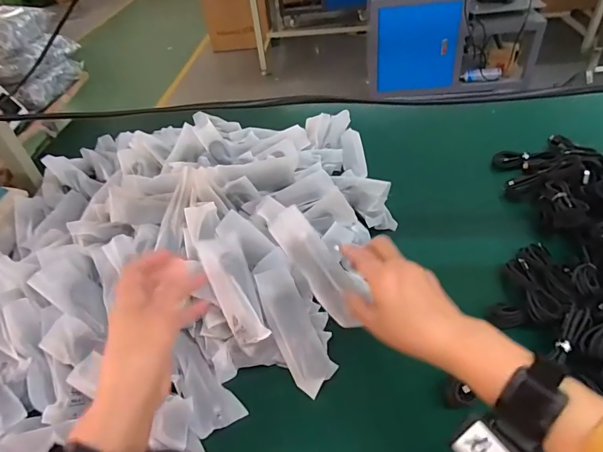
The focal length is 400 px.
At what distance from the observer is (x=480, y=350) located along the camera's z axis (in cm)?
31.0

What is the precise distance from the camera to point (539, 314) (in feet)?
1.581

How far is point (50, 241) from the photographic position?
1.922ft

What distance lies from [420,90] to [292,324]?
2098 millimetres

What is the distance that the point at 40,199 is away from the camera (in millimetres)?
694

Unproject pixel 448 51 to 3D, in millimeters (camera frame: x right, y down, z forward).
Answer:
(766, -912, 2080)

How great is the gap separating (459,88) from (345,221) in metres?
1.939

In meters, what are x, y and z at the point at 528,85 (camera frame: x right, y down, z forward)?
(1.303, -0.807, 2.296)

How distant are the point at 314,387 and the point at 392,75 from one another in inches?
82.88

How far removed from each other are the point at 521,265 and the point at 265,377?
406mm

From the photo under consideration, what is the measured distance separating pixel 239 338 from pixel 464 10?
207.2 centimetres

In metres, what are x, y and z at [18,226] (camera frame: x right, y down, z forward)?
(-0.460, 0.001, 0.648)

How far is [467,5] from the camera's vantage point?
1.934 meters

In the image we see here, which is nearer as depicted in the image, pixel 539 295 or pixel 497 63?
pixel 539 295

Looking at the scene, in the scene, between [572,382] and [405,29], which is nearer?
[572,382]

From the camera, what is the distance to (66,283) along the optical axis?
0.505 meters

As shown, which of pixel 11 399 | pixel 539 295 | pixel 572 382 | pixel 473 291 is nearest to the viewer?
pixel 572 382

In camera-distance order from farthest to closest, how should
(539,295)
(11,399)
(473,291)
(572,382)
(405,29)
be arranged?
(405,29) → (473,291) → (539,295) → (11,399) → (572,382)

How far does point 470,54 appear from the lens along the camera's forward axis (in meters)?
2.097

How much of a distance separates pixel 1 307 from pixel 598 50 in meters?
2.432

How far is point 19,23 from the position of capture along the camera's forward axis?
88.0cm

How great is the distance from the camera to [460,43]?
6.764 ft

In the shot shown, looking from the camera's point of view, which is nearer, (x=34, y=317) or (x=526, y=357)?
(x=526, y=357)
